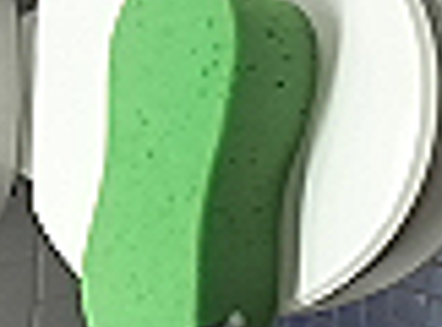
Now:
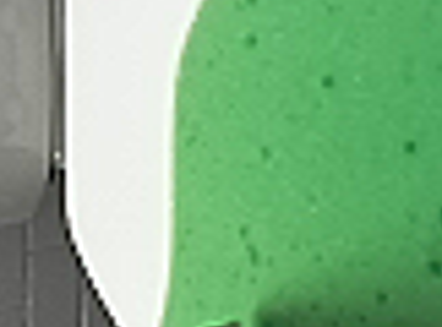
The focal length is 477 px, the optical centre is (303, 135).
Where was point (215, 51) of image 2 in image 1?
[126, 40]
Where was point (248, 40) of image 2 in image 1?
[139, 33]
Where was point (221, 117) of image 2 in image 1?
[128, 70]
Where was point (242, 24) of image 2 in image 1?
[137, 26]
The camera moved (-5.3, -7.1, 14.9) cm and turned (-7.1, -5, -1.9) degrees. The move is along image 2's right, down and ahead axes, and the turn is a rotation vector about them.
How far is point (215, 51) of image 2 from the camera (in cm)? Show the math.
In image 1: (126, 40)
Lens distortion: small
Without the rotation = (126, 40) rotated by (7.1, 5, 1.9) degrees = (171, -25)
Parallax in y = -25 - 51 = -76 px
Pixels from centre = -25 - 135 = -160 px
Depth = (focal length * move down - pixels from centre * move ahead) / parallax = (477 * (-7.1) - (-160) * 14.9) / (-76) = (-3386.7 - (-2384)) / (-76) = -1002.7 / (-76) = 13.2 cm
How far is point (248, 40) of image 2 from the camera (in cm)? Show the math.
In image 1: (139, 33)
Lens distortion: small
Without the rotation = (139, 33) rotated by (7.1, 5, 1.9) degrees = (184, -32)
Parallax in y = -32 - 40 = -72 px
Pixels from centre = -32 - 135 = -167 px
Depth = (focal length * move down - pixels from centre * move ahead) / parallax = (477 * (-7.1) - (-167) * 14.9) / (-72) = (-3386.7 - (-2488.3)) / (-72) = -898.4 / (-72) = 12.5 cm
